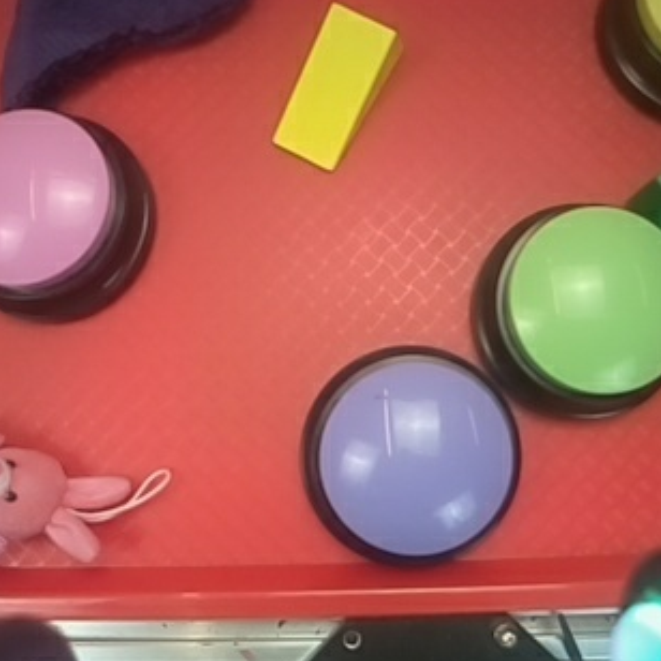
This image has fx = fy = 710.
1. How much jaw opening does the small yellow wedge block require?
1.2 inches
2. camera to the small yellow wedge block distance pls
11.2 inches
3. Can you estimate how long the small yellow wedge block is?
2.4 inches
